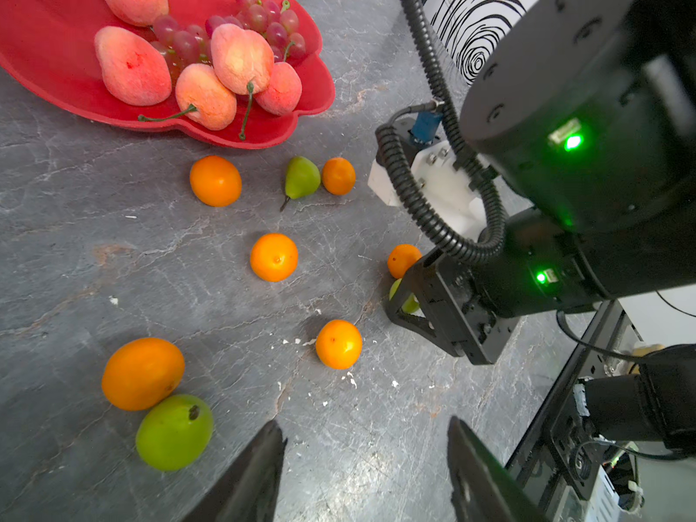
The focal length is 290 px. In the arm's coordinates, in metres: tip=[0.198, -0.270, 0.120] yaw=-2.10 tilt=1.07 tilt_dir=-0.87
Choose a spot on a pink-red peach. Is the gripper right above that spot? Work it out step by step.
Pink-red peach: pixel (135, 73)
Going straight down, the gripper lands at: (266, 437)
Error right in the picture ≈ -0.126 m
Error up in the picture ≈ 0.197 m
Picture right, in the arm's axes = (cos(yaw), sin(yaw)) = (cos(-2.10), sin(-2.10)) = (-0.505, -0.863)
Picture up, in the arm's axes = (-sin(yaw), cos(yaw)) = (0.863, -0.505)
Move = error right · picture right + error up · picture up = -0.126 · (-0.505, -0.863) + 0.197 · (0.863, -0.505) = (0.234, 0.009) m
Target = tip + move = (0.198, -0.270) + (0.234, 0.009) = (0.432, -0.261) m
Length of the move = √(0.234² + 0.009²) = 0.234 m
Lined up (within 0.02 m)? 0.234 ≥ 0.02, so no
